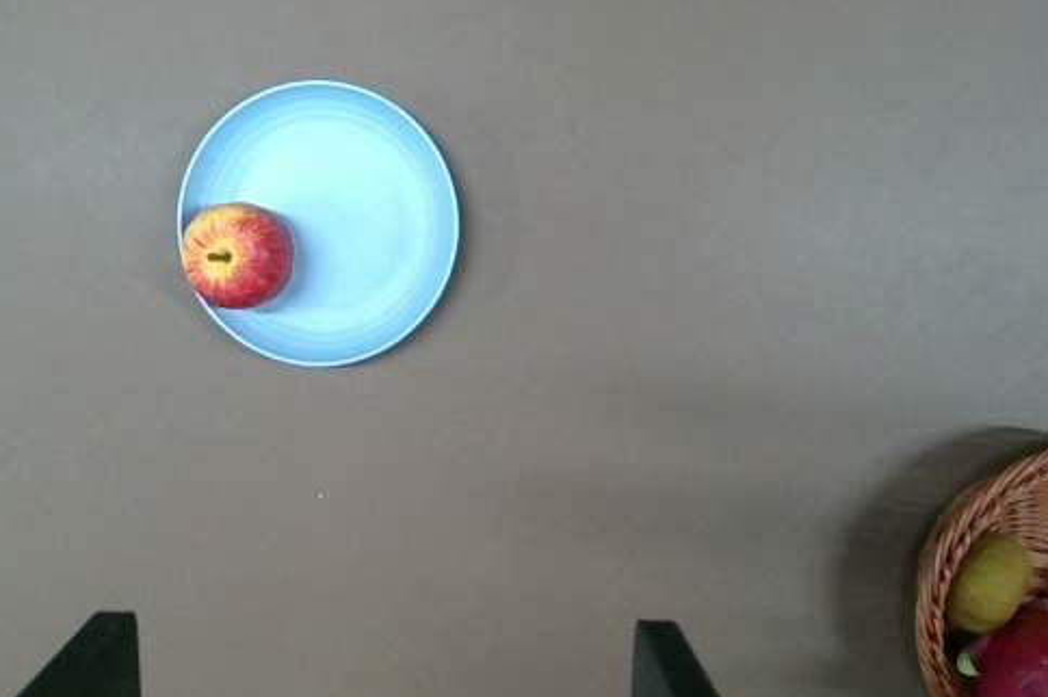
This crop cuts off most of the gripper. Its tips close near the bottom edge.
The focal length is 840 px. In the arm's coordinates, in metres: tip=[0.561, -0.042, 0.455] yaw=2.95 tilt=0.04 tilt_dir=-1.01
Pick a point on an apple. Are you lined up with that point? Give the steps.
Apple: at (234, 252)
Where the gripper would land: (444, 399)
Error right in the picture ≈ -0.137 m
Error up in the picture ≈ 0.106 m
Picture right, in the arm's axes = (cos(yaw), sin(yaw)) = (cos(2.95), sin(2.95)) = (-0.982, 0.190)
Picture up, in the arm's axes = (-sin(yaw), cos(yaw)) = (-0.190, -0.982)
Move = error right × picture right + error up × picture up = -0.137 × (-0.982, 0.190) + 0.106 × (-0.190, -0.982) = (0.114, -0.130) m
Target = tip + move = (0.561, -0.042) + (0.114, -0.130) = (0.675, -0.172) m
Distance to move = √(0.114² + (-0.130)²) = 0.173 m
Lined up (within 0.02 m)? 0.173 ≥ 0.02, so no
